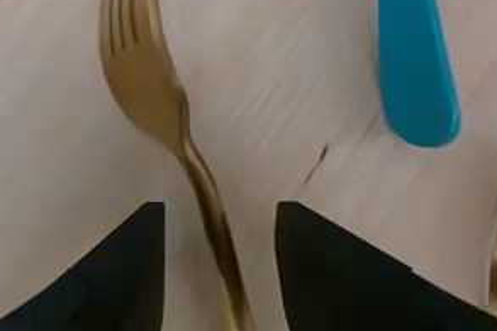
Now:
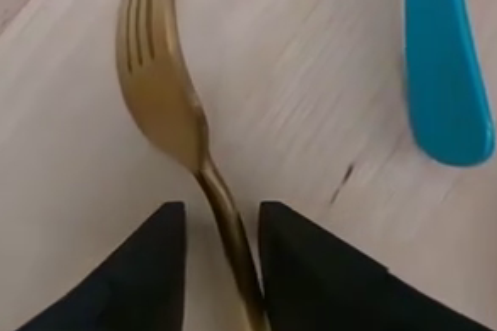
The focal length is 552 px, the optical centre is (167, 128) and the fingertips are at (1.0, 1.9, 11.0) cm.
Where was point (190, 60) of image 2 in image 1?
[172, 44]
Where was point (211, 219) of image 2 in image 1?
[192, 201]
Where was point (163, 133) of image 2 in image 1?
[146, 115]
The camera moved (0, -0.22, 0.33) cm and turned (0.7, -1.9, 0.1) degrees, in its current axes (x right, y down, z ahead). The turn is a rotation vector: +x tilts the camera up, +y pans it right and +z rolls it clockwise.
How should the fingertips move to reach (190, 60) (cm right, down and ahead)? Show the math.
Same point in image 1: (172, 44)
Lens distortion: small
Without the rotation = (172, 44) rotated by (-0.7, 1.9, -0.1) degrees = (190, 51)
Disparity in y = 51 - 60 = -9 px, too small to triangulate
Depth by eye ≈ 10.9 cm
Right of the camera = (x - centre x) × depth / focal length = (190 - 167) × 10.9 / 552 = 0.5 cm
Down from the camera = (y - centre y) × depth / focal length = (60 - 128) × 10.9 / 552 = -1.3 cm
From the fingertips = (right, down, depth) - fingertips = (0.5, -1.3, 10.9) - (1.0, 1.9, 11.0) = (-0.5, -3.2, -0.1) cm
Would closing now pinch that exact spot? no
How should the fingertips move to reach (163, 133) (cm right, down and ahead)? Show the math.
Same point in image 1: (146, 115)
Lens distortion: small
Without the rotation = (146, 115) rotated by (-0.7, 1.9, -0.1) degrees = (164, 122)
Disparity in y = 122 - 133 = -11 px
Pixels from centre = 122 - 128 = -6 px
Depth = (focal length × move down - pixels from centre × move ahead) / disparity = (552 × (-0.22) - (-6) × 0.33) / (-11) = (-121.44 - (-1.98)) / (-11) = -119.46 / (-11) = 10.9 cm
Right of the camera = (x - centre x) × depth / focal length = (163 - 167) × 10.9 / 552 = -0.1 cm
Down from the camera = (y - centre y) × depth / focal length = (133 - 128) × 10.9 / 552 = 0.1 cm
From the fingertips = (right, down, depth) - fingertips = (-0.1, 0.1, 10.9) - (1.0, 1.9, 11.0) = (-1.1, -1.8, -0.1) cm
Would closing now pinch that exact spot? maybe
